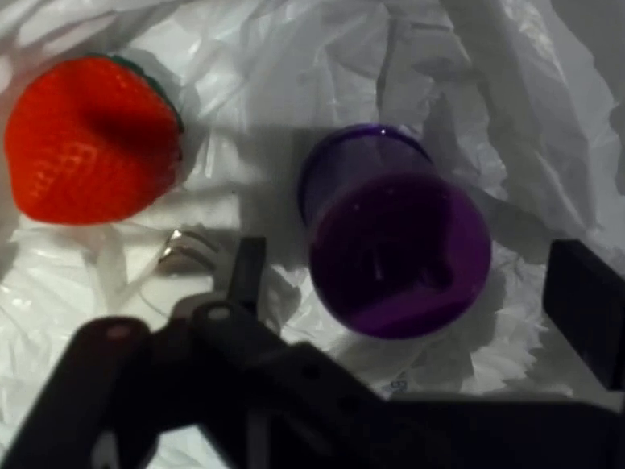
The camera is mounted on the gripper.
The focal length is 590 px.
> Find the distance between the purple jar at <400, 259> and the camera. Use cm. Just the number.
13.8
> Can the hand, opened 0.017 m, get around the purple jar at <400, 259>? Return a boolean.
False
